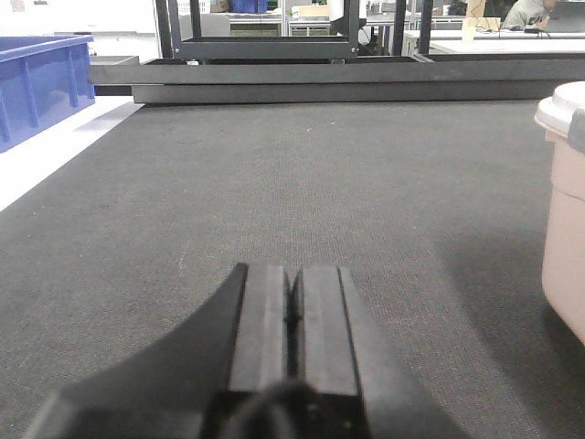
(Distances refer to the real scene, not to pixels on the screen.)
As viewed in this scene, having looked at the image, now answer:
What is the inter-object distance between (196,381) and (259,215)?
1.352 ft

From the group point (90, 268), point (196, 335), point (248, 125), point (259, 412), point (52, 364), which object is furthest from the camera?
point (248, 125)

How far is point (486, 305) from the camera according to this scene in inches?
13.08

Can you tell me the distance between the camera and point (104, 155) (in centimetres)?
68.4

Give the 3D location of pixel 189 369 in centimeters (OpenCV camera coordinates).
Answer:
(-1.4, 2.6, 7.0)

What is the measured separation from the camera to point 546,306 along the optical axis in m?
0.328

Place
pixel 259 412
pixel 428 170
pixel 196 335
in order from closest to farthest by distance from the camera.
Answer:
pixel 259 412 < pixel 196 335 < pixel 428 170

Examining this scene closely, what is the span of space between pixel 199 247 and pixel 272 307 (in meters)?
0.334

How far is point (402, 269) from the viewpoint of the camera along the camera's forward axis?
378 mm

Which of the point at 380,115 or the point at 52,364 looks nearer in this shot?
the point at 52,364

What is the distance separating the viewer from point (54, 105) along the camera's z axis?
865mm

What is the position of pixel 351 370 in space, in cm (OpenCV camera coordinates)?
(1.2, 2.9, 7.6)

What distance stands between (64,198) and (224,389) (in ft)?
1.733

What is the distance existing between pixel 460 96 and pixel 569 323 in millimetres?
750

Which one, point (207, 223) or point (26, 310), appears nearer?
point (26, 310)

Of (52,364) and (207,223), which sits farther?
(207,223)

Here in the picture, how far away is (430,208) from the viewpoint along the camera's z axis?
1.591ft

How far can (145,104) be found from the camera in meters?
0.983

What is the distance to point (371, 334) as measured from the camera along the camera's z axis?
88 millimetres

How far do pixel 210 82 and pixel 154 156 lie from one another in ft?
1.123

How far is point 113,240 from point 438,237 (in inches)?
12.09

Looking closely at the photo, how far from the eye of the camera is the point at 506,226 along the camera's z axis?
44.5 cm

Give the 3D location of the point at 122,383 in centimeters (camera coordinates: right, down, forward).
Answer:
(-2.2, 2.6, 6.4)
